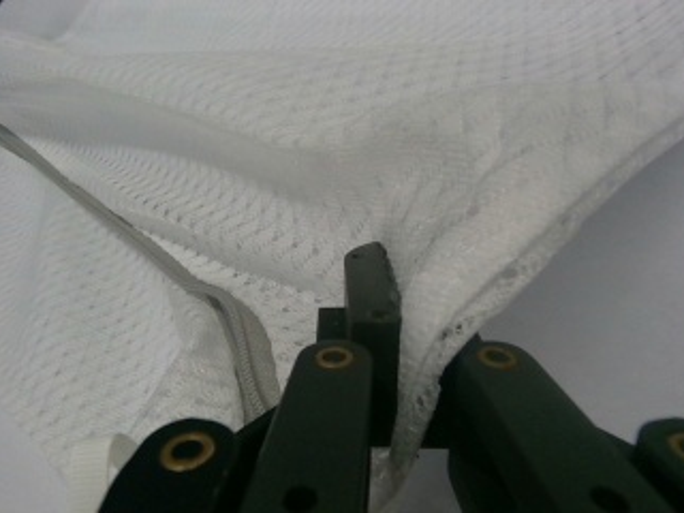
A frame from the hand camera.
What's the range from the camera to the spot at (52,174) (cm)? 23.0
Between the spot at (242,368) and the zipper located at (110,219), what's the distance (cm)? 11.0
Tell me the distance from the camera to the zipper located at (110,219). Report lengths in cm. 19.9
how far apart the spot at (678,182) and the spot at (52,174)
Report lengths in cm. 25.5
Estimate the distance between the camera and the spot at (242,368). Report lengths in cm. 13.1
